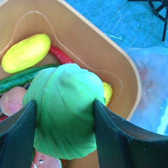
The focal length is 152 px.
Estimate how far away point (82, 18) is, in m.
0.255
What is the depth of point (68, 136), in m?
0.131
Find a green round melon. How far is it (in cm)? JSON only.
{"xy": [67, 84], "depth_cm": 13.3}
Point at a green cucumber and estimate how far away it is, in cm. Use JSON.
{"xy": [0, 85], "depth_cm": 31.5}
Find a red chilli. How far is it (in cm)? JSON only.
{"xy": [60, 56], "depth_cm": 35.7}
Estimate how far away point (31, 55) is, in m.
0.315
